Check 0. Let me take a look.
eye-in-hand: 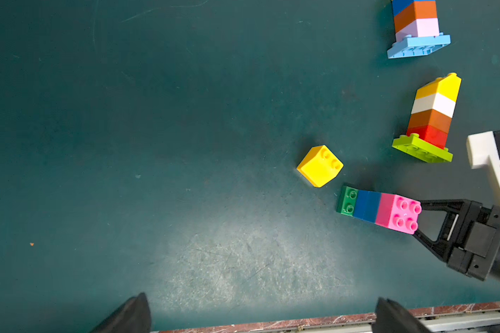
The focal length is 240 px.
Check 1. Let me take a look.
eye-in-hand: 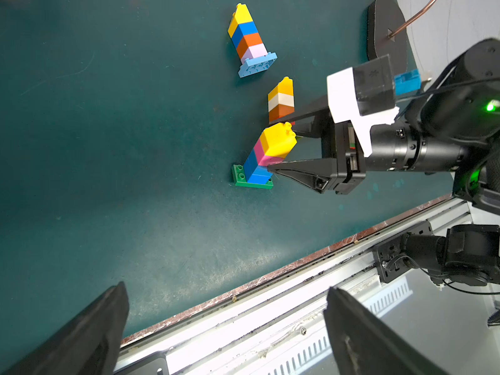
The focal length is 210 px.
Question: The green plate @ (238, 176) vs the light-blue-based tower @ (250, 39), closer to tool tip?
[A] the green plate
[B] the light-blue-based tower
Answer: A

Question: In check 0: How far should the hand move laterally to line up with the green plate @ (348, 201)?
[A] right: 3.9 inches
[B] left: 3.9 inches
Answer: A

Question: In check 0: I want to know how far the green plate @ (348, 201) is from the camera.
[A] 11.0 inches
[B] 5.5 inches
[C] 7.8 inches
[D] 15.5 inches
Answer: A

